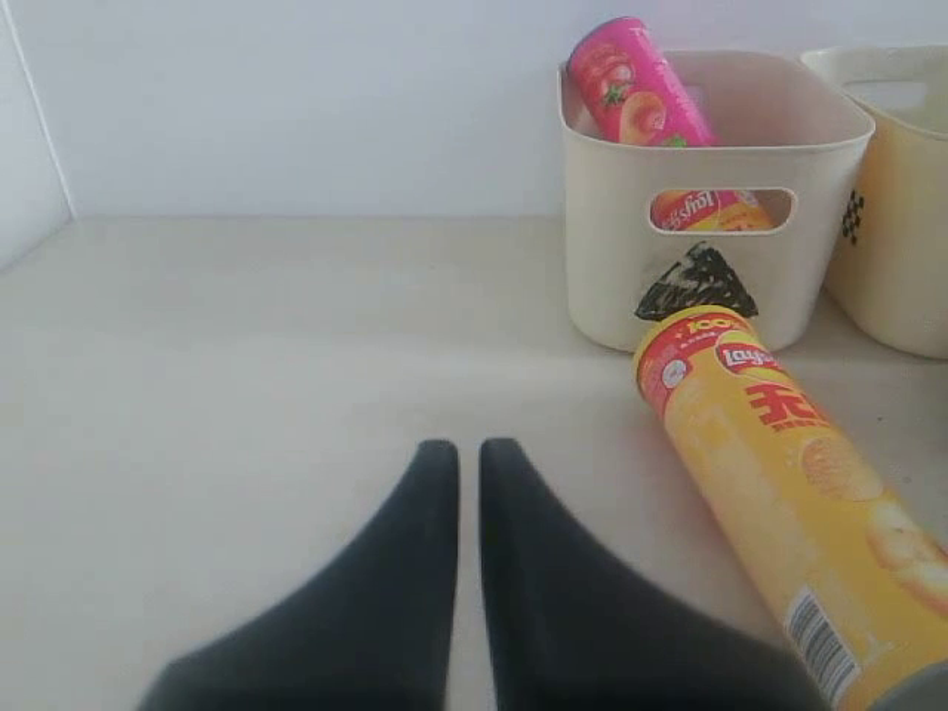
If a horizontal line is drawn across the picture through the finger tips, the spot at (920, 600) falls below it.
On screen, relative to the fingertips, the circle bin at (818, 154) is higher.
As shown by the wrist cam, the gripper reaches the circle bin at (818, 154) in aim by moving up.
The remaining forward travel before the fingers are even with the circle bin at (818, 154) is 28cm.
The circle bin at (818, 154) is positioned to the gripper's right.
